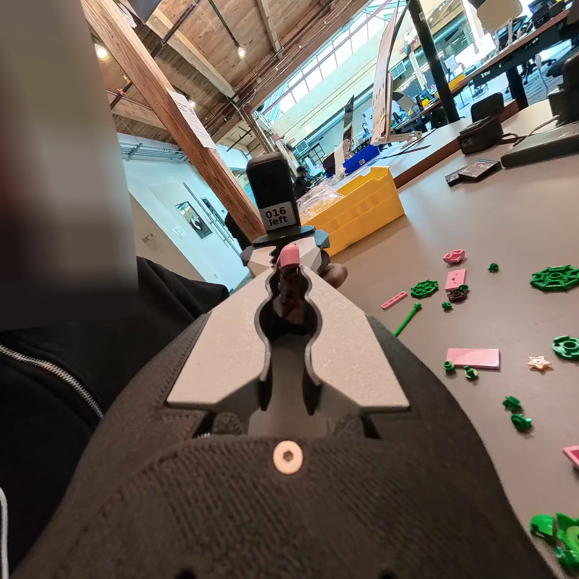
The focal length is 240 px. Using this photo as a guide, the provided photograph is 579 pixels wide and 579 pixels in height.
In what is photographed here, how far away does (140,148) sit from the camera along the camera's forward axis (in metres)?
4.15

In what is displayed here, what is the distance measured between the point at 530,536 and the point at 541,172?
16.81 inches

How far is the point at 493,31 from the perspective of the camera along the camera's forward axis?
1.90 meters

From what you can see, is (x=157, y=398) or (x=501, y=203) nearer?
(x=157, y=398)

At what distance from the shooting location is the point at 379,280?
35.8 centimetres

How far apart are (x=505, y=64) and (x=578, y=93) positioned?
2469 mm

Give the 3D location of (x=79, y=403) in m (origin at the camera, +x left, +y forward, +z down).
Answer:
(0.181, 0.209, 0.099)

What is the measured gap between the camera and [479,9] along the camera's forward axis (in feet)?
6.15

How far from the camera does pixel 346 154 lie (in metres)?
2.27

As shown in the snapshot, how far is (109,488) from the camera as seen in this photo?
4.9 centimetres

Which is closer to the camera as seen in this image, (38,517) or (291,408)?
(38,517)

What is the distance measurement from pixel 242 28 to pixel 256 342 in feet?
19.52

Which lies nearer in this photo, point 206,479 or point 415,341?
point 206,479

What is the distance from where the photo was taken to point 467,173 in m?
0.45

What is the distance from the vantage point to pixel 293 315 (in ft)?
0.88

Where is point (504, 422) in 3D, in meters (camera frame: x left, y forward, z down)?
(-0.125, 0.141, 0.077)

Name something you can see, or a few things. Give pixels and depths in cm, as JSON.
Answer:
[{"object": "pink brick", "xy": [289, 255], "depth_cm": 14.2}, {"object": "yellow bin", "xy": [360, 207], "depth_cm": 51.2}]

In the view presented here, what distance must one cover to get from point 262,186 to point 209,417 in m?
0.25
